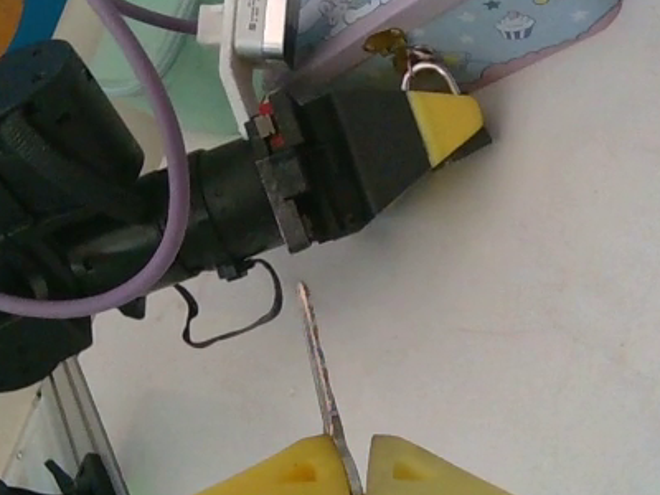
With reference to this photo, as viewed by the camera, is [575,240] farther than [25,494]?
No

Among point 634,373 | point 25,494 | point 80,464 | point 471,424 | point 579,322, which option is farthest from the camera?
point 80,464

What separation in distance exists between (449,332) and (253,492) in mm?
236

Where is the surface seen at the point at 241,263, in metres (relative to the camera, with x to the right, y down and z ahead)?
(-0.043, 0.008, 0.319)

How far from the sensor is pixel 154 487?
478 mm

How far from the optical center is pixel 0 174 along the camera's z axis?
0.258 metres

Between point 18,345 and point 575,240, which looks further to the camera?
point 18,345

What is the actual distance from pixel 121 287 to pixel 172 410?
24.1cm

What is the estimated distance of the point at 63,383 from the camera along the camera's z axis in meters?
0.699

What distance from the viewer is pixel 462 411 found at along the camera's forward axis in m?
0.282

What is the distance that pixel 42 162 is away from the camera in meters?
0.251

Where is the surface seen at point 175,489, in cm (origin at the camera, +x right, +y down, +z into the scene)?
(-10.7, 16.8, 45.4)

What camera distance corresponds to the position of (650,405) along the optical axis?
21.9 centimetres

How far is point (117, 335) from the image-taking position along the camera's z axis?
24.69 inches

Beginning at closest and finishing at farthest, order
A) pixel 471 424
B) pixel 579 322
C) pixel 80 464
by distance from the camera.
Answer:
pixel 579 322, pixel 471 424, pixel 80 464

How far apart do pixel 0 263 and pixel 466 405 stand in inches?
8.44

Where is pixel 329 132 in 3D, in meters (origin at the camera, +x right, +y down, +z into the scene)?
(0.000, -0.050, 0.284)

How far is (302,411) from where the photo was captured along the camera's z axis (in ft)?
1.206

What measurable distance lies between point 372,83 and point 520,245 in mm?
112

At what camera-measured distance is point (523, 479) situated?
24.9cm

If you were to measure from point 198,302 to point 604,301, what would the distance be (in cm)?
34.1

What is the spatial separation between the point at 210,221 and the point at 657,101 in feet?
0.637

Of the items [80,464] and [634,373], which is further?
[80,464]
